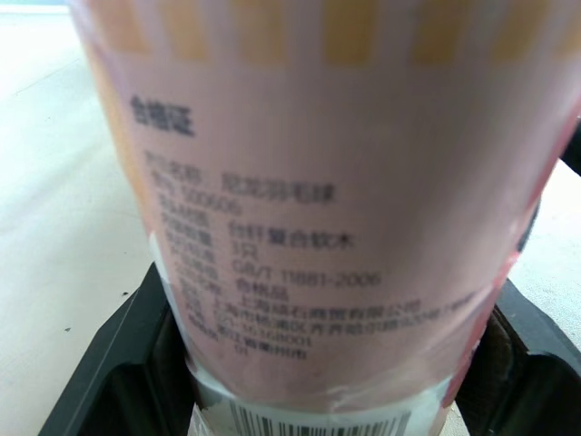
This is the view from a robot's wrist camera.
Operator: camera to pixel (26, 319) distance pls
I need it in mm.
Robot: 114
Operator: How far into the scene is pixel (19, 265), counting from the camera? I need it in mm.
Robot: 133
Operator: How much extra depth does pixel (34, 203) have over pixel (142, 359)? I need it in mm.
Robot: 109
